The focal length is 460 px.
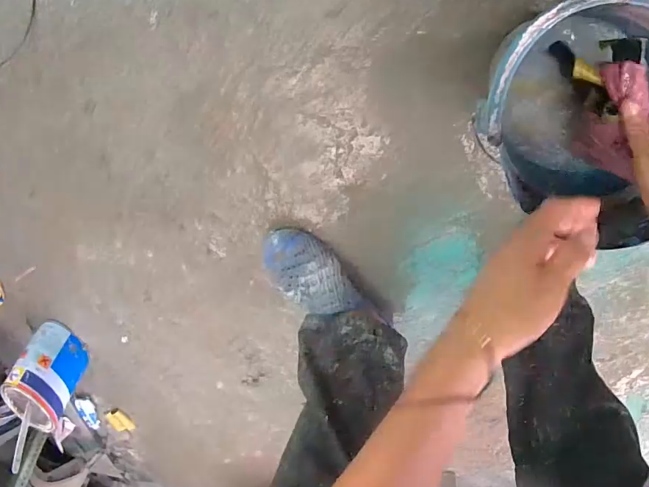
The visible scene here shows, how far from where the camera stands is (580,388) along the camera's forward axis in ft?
1.597

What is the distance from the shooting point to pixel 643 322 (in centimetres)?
71.7

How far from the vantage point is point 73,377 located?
3.246 ft

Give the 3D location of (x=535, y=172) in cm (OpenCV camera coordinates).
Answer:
(23.7, -8.9, 47.9)

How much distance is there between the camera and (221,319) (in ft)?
2.939

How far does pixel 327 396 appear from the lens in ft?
1.943

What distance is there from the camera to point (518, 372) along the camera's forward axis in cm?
56.8

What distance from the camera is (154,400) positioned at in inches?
45.76

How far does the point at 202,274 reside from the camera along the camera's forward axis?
32.87 inches

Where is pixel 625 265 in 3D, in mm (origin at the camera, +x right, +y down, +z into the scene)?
(532, 23, 682)

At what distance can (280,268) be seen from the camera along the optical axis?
0.746 metres
